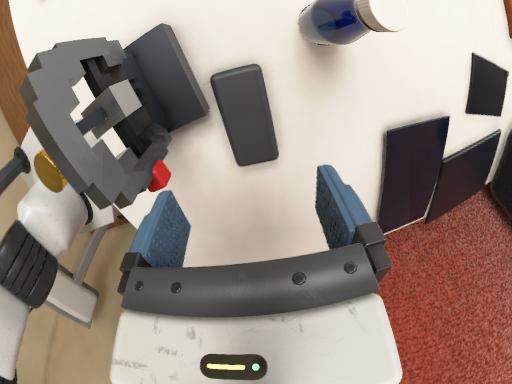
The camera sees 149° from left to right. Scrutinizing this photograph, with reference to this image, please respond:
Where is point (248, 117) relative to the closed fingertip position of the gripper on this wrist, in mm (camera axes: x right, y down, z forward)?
(-2, -92, 88)

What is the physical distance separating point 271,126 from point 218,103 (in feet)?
0.227

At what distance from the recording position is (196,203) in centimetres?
32.7

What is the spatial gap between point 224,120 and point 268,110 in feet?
0.175

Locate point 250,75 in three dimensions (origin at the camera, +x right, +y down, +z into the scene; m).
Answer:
(-0.006, -0.126, 0.187)

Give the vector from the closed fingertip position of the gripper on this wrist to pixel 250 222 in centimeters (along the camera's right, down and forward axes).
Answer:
(-0.4, 5.2, 23.2)

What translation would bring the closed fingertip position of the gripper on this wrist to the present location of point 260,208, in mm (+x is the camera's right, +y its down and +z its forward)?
(14, 24, 209)

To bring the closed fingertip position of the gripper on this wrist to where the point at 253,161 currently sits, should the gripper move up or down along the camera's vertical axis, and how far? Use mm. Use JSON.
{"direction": "up", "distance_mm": 46}

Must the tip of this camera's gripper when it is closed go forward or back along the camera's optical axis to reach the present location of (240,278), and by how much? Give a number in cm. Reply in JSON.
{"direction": "back", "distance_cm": 7.0}

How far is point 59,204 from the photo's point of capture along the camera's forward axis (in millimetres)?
282

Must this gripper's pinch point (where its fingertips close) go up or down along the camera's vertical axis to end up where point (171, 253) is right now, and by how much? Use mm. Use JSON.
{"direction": "down", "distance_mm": 32}

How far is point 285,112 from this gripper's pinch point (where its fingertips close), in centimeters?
15.4

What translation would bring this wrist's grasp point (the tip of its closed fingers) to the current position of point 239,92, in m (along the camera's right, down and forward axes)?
(-0.012, -0.116, 0.068)

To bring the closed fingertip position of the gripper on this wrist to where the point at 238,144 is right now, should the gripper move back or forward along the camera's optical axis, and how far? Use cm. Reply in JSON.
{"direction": "forward", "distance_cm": 11.0}

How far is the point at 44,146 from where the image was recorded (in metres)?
0.065

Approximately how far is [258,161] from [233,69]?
12.2 centimetres

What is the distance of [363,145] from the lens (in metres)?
0.265

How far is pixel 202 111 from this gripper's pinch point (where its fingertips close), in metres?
0.129

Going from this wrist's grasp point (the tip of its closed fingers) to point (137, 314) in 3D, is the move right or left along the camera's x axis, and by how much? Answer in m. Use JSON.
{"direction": "left", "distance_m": 0.036}

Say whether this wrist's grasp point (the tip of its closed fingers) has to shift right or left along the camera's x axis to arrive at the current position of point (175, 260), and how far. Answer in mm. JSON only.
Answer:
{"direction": "left", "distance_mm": 44}
